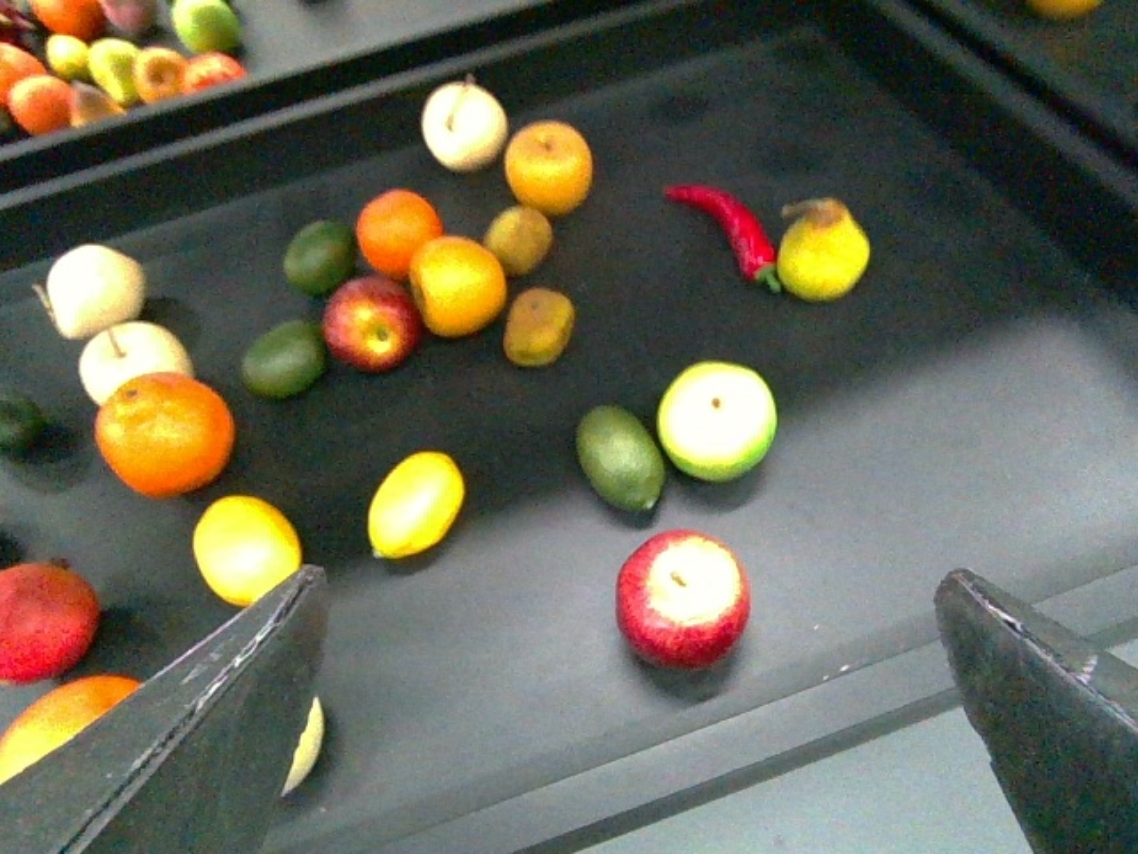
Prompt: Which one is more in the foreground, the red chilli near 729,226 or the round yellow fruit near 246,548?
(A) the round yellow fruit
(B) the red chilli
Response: (A) the round yellow fruit

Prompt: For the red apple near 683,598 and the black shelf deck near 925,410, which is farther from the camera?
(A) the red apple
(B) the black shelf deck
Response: (B) the black shelf deck

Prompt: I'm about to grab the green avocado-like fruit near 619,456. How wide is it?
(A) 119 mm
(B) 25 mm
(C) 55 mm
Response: (C) 55 mm

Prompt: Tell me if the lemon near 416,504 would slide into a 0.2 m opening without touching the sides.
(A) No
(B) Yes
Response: (B) Yes

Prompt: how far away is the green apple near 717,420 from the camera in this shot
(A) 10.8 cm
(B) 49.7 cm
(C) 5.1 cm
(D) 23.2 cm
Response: (B) 49.7 cm

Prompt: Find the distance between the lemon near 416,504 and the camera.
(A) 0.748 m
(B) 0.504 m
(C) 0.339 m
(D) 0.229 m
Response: (B) 0.504 m

